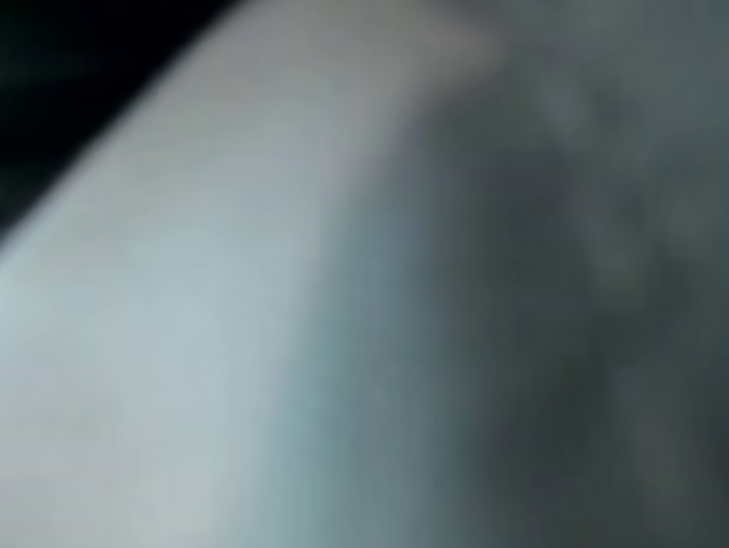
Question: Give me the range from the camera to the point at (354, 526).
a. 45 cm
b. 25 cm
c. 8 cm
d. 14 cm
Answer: c. 8 cm

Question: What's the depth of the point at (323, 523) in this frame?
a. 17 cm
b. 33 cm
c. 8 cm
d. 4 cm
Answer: c. 8 cm

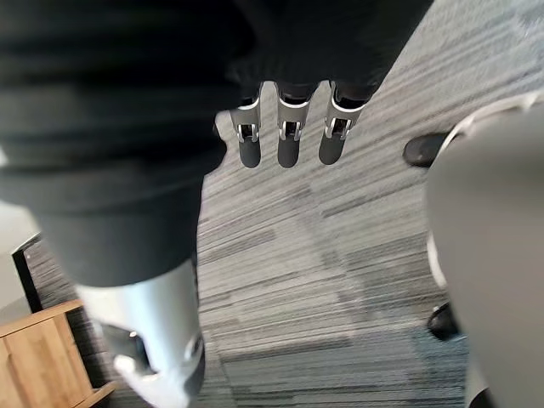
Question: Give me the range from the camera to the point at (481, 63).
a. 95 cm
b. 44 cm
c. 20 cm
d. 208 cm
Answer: b. 44 cm

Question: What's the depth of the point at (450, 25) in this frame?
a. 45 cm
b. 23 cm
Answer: a. 45 cm

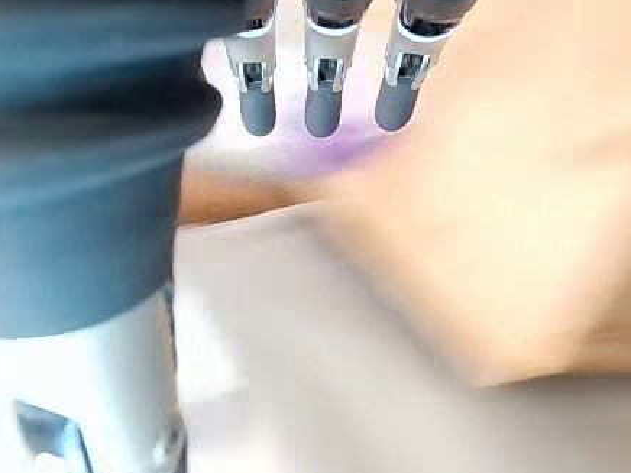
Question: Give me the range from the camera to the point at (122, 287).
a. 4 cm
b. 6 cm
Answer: b. 6 cm

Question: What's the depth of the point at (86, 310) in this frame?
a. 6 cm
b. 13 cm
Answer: a. 6 cm

